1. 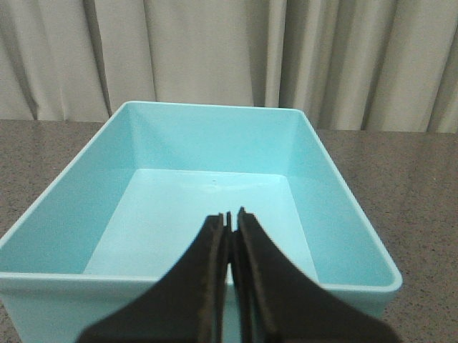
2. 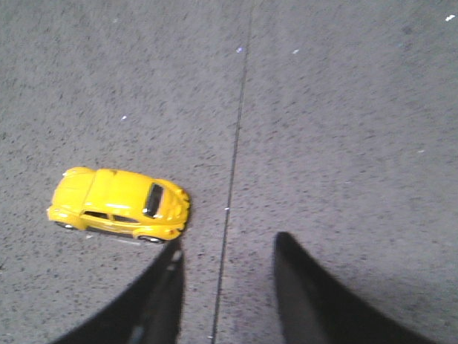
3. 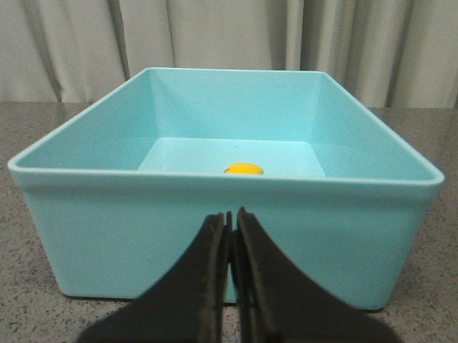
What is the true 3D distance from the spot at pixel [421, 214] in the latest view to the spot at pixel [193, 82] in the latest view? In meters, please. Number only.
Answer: 0.347
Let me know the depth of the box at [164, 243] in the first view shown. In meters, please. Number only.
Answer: 0.369
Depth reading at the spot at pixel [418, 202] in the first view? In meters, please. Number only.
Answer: 0.474
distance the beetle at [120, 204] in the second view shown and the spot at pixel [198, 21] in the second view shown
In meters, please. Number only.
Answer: 0.251
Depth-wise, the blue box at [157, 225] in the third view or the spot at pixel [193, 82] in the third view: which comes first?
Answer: blue box at [157, 225] in the third view
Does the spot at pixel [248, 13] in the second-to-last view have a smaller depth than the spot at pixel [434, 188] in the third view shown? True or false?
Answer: False.
